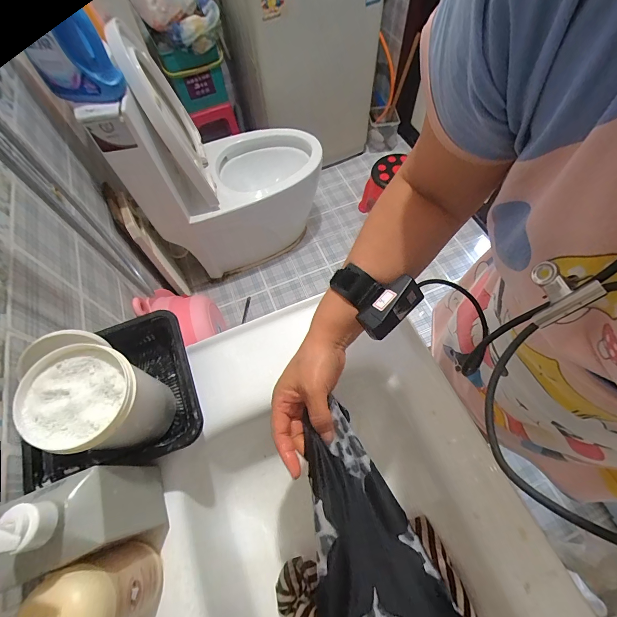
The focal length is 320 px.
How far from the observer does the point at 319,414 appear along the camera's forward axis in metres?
0.311

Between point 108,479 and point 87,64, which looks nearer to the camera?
point 108,479

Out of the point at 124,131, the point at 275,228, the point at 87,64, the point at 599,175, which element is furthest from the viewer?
the point at 275,228

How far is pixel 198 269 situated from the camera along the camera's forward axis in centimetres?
141.4

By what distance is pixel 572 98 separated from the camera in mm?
166

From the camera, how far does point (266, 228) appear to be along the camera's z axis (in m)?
1.299

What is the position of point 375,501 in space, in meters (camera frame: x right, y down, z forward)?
(0.058, 0.166, 0.272)

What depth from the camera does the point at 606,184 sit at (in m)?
0.175

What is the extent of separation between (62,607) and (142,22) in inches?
67.81

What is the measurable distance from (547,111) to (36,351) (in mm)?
500

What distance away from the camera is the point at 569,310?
0.185 meters

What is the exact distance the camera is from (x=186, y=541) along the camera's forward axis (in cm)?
35.8

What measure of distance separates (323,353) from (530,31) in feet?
0.888

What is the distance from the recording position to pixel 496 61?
18.1cm

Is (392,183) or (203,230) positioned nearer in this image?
(392,183)

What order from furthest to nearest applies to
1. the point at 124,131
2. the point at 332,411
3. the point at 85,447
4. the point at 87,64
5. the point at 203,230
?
the point at 203,230, the point at 124,131, the point at 87,64, the point at 332,411, the point at 85,447

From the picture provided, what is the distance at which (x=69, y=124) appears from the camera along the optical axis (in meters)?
0.852

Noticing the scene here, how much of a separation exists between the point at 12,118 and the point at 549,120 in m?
0.840

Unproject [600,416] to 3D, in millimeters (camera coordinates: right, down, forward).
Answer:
(295, 109, 319)

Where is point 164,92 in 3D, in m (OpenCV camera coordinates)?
(-0.454, -0.683, 0.997)

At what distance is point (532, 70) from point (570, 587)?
45.2cm

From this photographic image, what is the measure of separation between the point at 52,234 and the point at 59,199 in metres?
0.117

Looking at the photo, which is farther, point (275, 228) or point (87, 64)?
point (275, 228)
